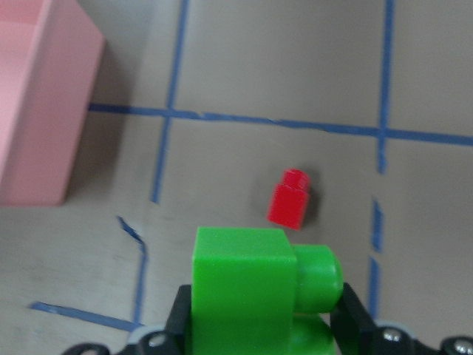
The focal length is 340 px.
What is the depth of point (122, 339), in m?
0.37
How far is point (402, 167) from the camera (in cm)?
34.5
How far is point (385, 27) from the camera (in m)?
0.37
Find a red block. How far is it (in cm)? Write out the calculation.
Pixel: (288, 206)
Edges: (273, 193), (308, 202)
Size in pixels = sqrt((308 - 273)^2 + (202 - 193)^2) = 36 px
True size ≈ 3.4 cm
Distance from the camera = focal length * true size / size in pixels = 340 * 3.4 / 36 = 32.1 cm
